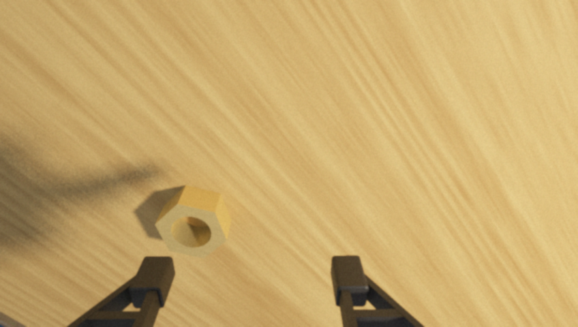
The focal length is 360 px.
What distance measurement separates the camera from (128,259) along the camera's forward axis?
26.2 cm

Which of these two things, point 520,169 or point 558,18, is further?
point 520,169

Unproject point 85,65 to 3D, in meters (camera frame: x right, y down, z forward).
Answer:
(-0.108, -0.052, 0.193)

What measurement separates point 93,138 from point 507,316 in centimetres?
33.2

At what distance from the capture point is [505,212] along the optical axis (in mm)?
240

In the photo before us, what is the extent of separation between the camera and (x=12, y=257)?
26.1 cm

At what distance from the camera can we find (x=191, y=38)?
0.186 m

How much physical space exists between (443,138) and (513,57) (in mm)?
54

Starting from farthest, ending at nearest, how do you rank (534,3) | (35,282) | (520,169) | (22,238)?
(35,282), (22,238), (520,169), (534,3)

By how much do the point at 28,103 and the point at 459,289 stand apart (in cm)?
31.3

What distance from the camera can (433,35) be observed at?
18.5cm

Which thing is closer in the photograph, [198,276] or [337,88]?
[337,88]

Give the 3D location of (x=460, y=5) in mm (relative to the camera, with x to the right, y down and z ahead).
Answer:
(84, -77, 178)

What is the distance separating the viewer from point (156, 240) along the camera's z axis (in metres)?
0.253

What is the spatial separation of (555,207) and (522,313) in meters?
0.106

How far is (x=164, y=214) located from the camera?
0.219 metres

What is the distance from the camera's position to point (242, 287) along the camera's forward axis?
0.276m

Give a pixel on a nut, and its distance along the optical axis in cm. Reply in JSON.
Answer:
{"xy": [188, 233], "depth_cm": 23.8}
